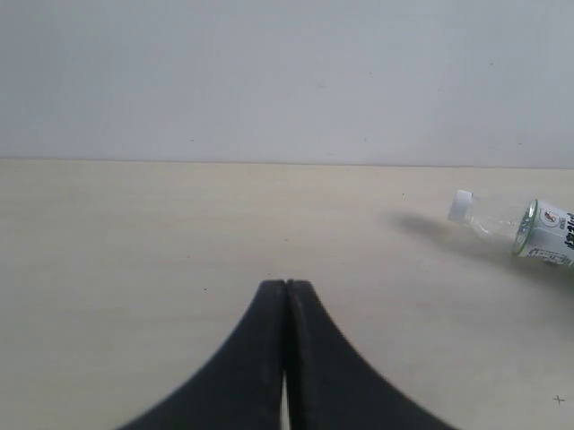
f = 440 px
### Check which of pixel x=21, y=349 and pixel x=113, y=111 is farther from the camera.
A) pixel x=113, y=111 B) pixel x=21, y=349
A

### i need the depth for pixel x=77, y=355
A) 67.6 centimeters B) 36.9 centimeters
B

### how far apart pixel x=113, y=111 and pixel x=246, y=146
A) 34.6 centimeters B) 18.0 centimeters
B

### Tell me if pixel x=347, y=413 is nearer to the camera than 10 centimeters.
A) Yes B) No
A

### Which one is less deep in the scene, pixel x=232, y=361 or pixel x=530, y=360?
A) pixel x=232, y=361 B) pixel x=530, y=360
A

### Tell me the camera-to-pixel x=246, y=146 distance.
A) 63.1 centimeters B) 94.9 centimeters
A

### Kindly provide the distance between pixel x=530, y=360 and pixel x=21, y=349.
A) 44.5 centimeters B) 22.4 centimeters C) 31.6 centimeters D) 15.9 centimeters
A

